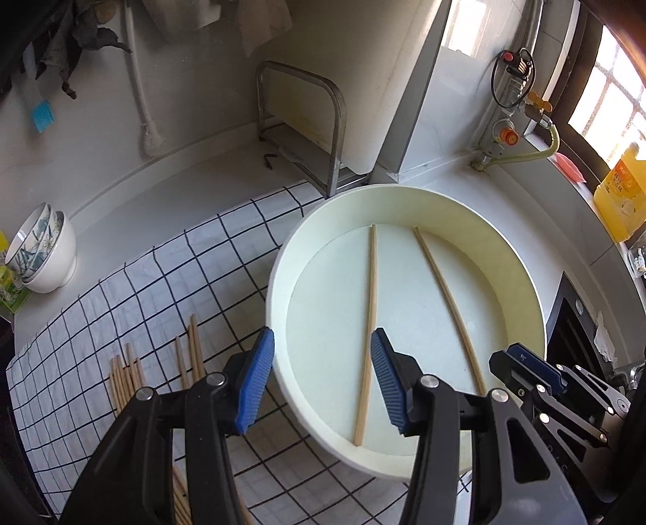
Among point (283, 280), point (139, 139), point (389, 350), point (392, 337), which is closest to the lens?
point (389, 350)

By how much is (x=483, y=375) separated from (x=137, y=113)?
0.583 m

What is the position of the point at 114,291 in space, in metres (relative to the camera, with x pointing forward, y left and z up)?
(0.230, 0.263, -0.027)

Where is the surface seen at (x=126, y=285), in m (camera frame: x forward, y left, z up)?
(0.236, 0.243, -0.019)

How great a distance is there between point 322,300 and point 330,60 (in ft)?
0.896

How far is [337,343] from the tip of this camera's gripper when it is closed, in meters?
0.099

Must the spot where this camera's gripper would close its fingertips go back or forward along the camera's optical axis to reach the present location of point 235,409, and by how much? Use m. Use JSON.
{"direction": "back", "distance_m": 0.065}

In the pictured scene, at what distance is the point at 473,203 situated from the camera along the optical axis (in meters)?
0.389

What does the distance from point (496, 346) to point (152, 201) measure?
54.1 centimetres

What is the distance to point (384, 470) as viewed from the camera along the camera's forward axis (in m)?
0.125

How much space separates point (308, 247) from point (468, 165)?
457mm

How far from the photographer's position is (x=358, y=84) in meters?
0.203

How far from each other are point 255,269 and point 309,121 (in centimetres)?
20.8

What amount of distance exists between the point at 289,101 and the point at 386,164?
0.570 feet

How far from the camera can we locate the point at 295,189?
31.2 centimetres

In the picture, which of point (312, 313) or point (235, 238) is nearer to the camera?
point (312, 313)

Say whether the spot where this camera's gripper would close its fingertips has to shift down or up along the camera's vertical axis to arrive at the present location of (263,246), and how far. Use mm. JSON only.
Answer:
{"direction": "up", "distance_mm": 64}

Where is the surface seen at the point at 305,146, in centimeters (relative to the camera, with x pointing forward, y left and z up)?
(37.8, 2.8, 20.9)

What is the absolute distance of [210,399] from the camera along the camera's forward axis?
6.4 cm

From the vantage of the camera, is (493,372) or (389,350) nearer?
(389,350)

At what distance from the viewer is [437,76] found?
203 mm

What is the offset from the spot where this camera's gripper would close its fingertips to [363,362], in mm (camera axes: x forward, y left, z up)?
(85, -38, -50)

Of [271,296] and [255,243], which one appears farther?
[255,243]

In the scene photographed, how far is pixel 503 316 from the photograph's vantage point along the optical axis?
0.249 meters

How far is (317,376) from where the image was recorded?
0.206m

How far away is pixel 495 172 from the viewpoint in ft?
1.429

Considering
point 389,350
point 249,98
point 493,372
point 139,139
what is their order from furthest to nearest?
point 249,98, point 139,139, point 493,372, point 389,350
